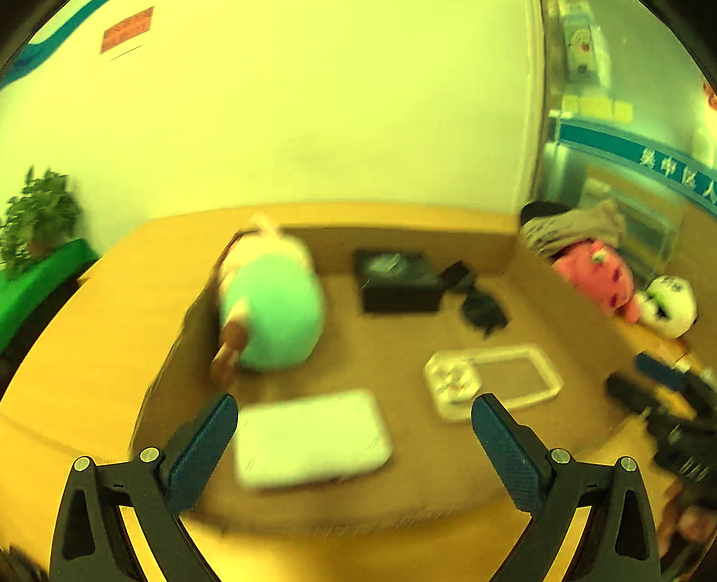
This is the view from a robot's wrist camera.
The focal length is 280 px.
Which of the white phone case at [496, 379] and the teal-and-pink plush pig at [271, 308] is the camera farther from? the white phone case
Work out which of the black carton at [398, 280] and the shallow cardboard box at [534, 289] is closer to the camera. the black carton
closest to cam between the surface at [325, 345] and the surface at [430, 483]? the surface at [430, 483]
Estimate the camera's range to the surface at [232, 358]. 20 cm
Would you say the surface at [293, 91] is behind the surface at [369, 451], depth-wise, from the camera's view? yes
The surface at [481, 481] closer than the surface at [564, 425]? yes
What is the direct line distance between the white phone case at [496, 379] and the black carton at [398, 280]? 16 cm
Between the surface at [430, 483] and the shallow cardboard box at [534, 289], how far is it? 35 cm
